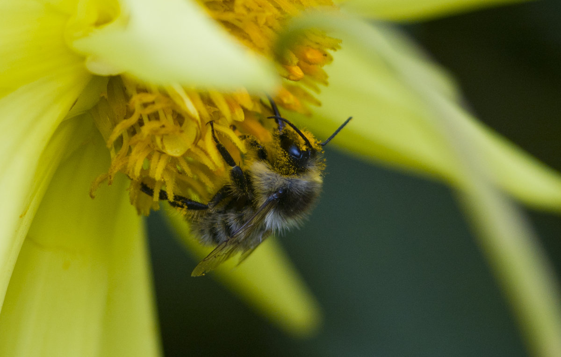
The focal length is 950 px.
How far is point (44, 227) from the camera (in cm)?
5.9
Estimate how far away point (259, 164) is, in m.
0.061
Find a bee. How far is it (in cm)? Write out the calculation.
Location: (256, 192)
Opposite edges: (192, 273), (350, 118)
Size in pixels = √((350 - 192)² + (273 - 118)²) = 221 px
Actual size ≈ 1.5 cm
Depth = focal length · actual size / size in pixels = 950 · 1.5 / 221 = 6.4 cm
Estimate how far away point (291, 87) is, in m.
0.062
